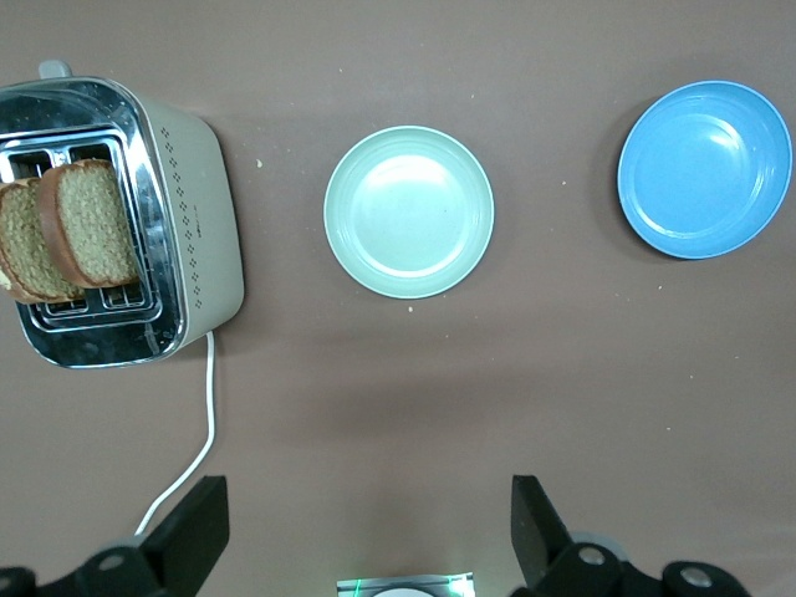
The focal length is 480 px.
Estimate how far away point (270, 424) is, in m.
0.642
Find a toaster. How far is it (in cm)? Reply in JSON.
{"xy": [59, 118], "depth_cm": 39.4}
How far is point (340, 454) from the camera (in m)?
0.650
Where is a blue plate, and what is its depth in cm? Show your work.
Location: (705, 161)
Opposite edges: (640, 234), (770, 104)
Size in the image = √((770 − 640)² + (234 − 104)²) = 184 px
Actual size ≈ 19.8 cm
Depth = focal length × actual size ÷ size in the image = 480 × 19.8 ÷ 184 = 51.7 cm
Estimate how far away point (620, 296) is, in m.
0.601
